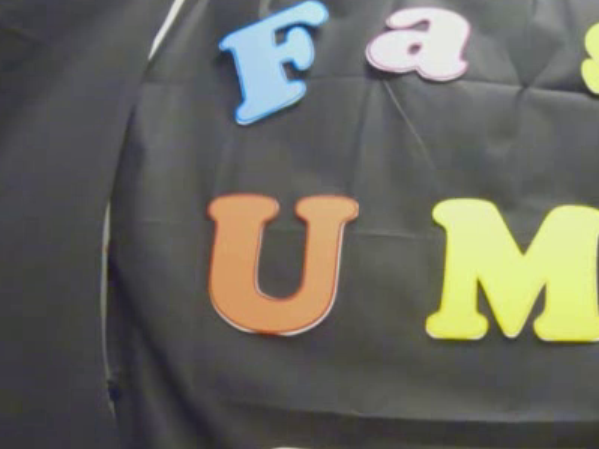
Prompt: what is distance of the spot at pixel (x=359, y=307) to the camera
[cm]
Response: 86.6

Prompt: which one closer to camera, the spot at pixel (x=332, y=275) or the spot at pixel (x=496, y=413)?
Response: spot at pixel (x=496, y=413)

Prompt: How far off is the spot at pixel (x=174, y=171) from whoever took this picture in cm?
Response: 105.4

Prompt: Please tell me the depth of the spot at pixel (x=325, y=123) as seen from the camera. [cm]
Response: 101.1

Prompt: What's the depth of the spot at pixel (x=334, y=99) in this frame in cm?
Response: 102.4

